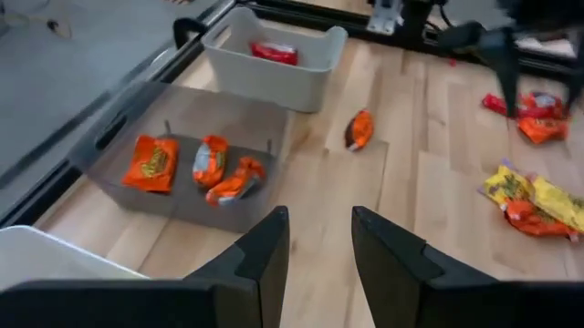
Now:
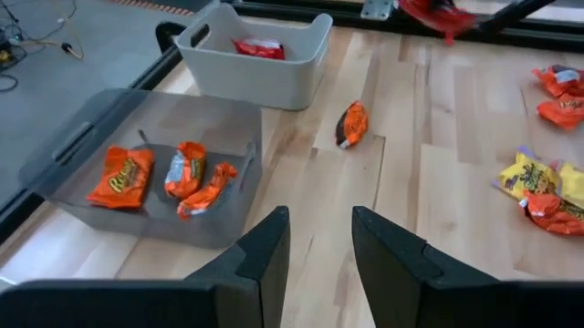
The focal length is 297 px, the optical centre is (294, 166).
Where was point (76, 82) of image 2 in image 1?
[62, 62]
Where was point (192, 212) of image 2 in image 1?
[219, 199]
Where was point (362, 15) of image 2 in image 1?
[369, 29]
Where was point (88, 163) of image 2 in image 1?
[121, 149]
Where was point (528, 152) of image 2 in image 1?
[509, 164]
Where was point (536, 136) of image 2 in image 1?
[515, 151]
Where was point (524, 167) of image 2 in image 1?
[505, 177]
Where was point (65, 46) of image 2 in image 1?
[51, 23]
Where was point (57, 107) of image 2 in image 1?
[41, 87]
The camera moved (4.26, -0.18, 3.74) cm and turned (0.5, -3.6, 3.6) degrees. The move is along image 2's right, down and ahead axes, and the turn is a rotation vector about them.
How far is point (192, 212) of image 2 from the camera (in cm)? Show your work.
Match in image 1: (219, 199)
Lens distortion: small
Without the rotation = (219, 199) rotated by (-0.5, 3.6, -3.6) degrees = (241, 205)
Disparity in x = 241 - 192 = 49 px
Pixels from centre = 241 - 294 = -53 px
Depth = (focal length * move right - pixels from centre * move ahead) / disparity = (297 * 4.26 - (-53) * 3.74) / 49 = (1265.22 - (-198.22)) / 49 = 1463.44 / 49 = 29.9 cm
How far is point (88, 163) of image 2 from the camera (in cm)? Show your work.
Match in image 1: (121, 149)
Lens distortion: small
Without the rotation = (121, 149) rotated by (-0.5, 3.6, -3.6) degrees = (145, 162)
Disparity in x = 145 - 88 = 57 px
Pixels from centre = 145 - 294 = -149 px
Depth = (focal length * move right - pixels from centre * move ahead) / disparity = (297 * 4.26 - (-149) * 3.74) / 57 = (1265.22 - (-557.26)) / 57 = 1822.48 / 57 = 32.0 cm
